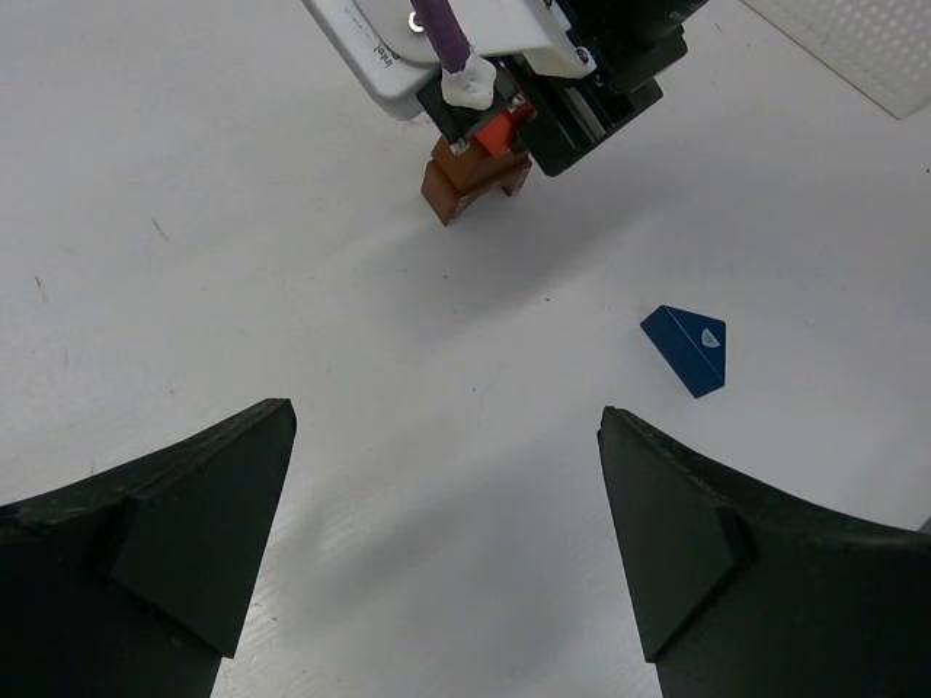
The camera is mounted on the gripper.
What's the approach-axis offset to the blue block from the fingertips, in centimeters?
13.1
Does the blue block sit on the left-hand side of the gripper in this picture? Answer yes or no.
no
